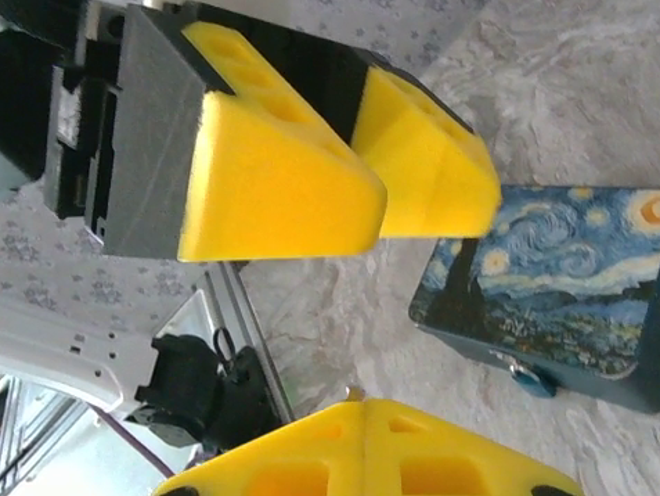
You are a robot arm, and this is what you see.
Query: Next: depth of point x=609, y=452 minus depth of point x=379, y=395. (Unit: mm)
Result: -151
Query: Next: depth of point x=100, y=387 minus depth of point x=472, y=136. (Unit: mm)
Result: 296
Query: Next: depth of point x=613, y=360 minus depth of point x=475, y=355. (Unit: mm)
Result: -125
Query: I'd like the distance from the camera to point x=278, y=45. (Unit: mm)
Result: 164
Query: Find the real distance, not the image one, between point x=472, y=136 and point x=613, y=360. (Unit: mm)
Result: 206
